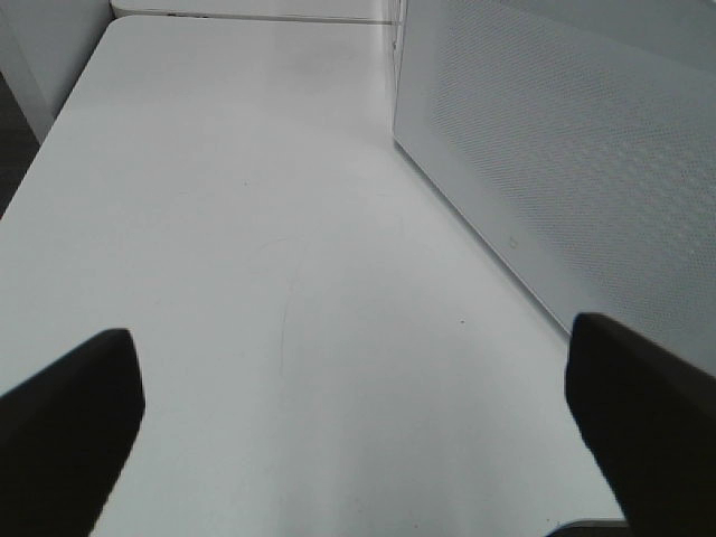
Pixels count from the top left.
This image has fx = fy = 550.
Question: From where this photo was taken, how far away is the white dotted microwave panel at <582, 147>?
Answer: Roughly 33.7 cm.

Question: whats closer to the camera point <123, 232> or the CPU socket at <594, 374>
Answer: I don't see a CPU socket.

